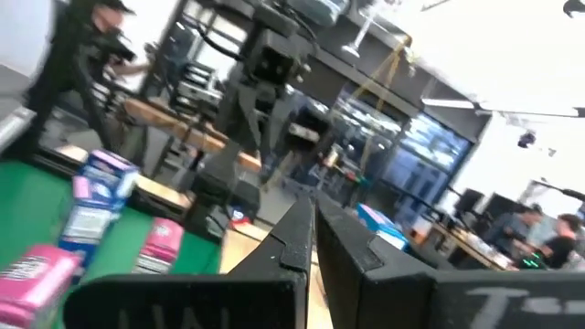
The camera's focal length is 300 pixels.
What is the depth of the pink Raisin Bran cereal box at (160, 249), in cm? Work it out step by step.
Physical size ≈ 4.0 cm
Endpoints: (145, 243), (176, 257)
Apparent size = √((176 - 145)² + (257 - 243)²) = 34 px
Depth = focal length × physical size / apparent size = 300 × 4.0 / 34 = 35.3 cm
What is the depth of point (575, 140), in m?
3.791
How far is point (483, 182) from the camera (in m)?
4.431
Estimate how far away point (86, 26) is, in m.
0.541
